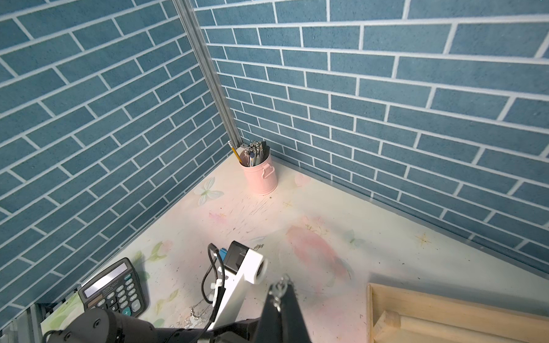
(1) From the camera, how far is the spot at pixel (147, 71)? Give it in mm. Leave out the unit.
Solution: 572
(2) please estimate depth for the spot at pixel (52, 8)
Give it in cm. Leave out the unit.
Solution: 42.0
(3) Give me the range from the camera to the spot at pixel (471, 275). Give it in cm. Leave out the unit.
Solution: 40.8
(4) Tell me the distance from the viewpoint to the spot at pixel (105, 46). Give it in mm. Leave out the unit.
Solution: 494
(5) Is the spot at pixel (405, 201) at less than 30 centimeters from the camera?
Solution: no
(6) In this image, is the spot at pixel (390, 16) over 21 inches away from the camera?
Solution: no
